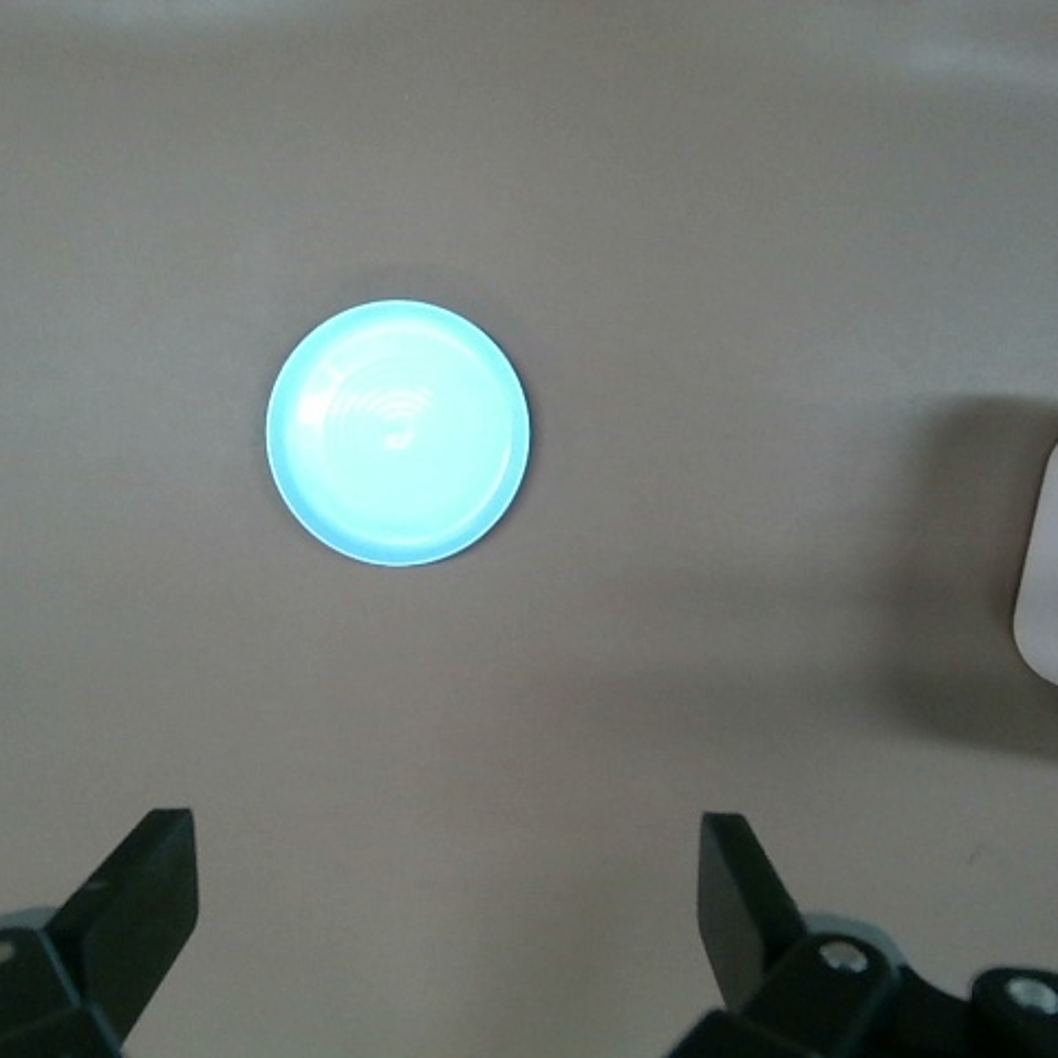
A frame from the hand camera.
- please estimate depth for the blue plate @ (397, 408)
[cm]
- Approximately 61.1 cm
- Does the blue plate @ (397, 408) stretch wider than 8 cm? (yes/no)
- Yes
